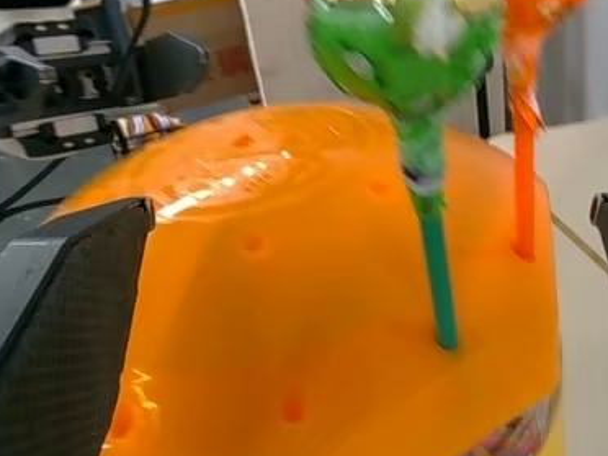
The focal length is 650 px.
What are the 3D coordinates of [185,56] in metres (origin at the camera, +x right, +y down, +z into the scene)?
(-0.059, -0.085, 0.319)

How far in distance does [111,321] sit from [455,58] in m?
0.06

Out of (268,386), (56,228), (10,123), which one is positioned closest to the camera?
(56,228)

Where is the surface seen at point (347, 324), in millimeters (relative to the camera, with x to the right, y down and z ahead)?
(8, 18, 122)

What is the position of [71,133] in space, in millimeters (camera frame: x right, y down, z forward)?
(-112, -46, 315)

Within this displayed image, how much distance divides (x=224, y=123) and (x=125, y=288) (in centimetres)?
9.7

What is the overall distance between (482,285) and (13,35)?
26.3 cm

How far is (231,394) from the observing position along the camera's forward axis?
118 mm

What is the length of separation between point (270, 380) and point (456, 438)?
37 mm

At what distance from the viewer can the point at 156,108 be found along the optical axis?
0.33 metres

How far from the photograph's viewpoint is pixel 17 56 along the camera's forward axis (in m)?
0.29

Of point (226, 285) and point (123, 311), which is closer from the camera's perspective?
point (123, 311)

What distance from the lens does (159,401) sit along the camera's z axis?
119mm

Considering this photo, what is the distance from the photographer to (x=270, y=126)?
0.560 ft

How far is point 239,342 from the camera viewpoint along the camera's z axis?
12.2 cm

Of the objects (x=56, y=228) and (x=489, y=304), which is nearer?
(x=56, y=228)

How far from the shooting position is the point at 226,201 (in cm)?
14.3

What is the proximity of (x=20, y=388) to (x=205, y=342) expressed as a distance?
0.06m

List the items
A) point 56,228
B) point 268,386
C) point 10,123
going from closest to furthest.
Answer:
point 56,228 < point 268,386 < point 10,123

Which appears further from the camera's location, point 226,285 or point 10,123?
point 10,123

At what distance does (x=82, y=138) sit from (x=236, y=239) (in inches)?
8.33

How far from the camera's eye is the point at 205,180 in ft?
0.50

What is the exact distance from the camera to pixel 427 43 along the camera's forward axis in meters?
0.08
